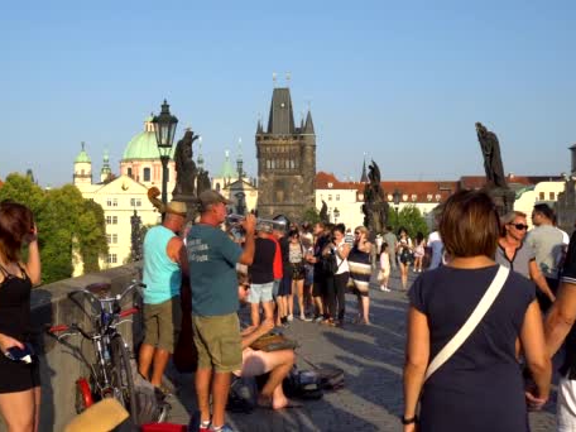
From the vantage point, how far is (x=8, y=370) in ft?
14.7

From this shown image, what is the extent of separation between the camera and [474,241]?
3.58 meters

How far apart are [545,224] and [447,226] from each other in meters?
5.48

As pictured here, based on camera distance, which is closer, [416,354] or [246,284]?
[416,354]

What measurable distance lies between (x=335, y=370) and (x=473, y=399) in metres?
5.36

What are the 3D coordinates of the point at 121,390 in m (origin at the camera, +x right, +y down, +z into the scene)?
(-1.05, 1.10, 6.11)

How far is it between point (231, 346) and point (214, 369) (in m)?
0.23

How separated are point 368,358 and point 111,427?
7977 mm

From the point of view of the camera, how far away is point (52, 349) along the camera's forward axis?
241 inches

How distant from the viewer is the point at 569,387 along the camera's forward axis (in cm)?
386

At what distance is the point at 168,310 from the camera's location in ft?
25.4

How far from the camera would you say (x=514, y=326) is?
3.53 meters

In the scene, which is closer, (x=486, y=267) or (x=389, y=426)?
(x=486, y=267)

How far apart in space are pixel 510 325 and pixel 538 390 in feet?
1.62

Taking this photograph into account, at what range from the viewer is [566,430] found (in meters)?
3.84

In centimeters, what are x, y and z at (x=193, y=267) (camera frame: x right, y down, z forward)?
(-62, 34, 644)

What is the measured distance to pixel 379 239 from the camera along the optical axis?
3335 cm

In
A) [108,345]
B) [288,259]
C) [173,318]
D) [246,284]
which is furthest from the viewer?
[288,259]

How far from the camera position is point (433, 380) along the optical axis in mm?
3547

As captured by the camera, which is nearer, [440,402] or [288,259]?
[440,402]

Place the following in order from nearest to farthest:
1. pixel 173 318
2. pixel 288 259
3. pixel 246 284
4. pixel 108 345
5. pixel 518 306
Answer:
1. pixel 518 306
2. pixel 108 345
3. pixel 173 318
4. pixel 246 284
5. pixel 288 259

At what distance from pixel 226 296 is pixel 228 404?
5.59 ft

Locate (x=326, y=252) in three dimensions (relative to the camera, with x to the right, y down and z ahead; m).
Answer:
(0.58, 0.55, 14.87)
